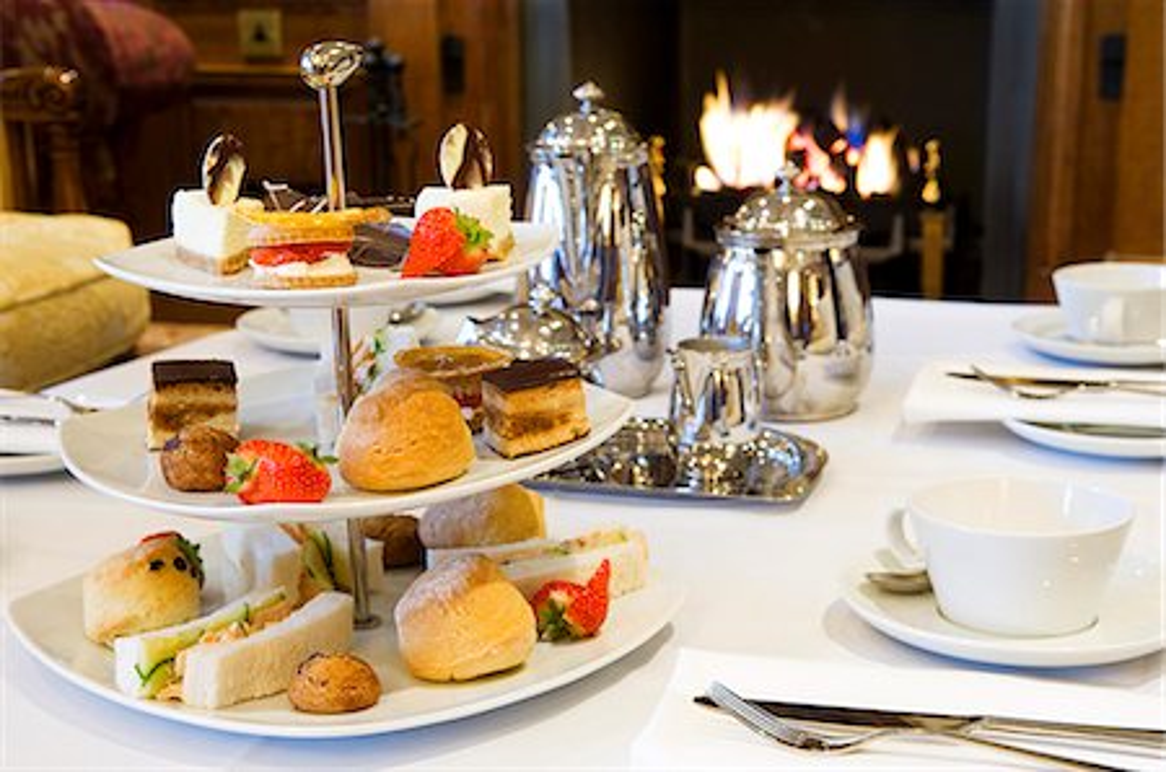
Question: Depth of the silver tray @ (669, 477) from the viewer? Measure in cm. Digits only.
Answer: 141.8

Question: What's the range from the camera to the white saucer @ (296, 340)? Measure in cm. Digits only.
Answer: 173.4

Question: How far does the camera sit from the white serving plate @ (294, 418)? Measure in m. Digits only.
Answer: 1.278

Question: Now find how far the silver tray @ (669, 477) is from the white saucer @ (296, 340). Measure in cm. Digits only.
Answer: 40.8

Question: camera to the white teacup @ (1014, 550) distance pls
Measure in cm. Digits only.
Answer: 113.5

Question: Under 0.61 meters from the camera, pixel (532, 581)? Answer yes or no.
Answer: no

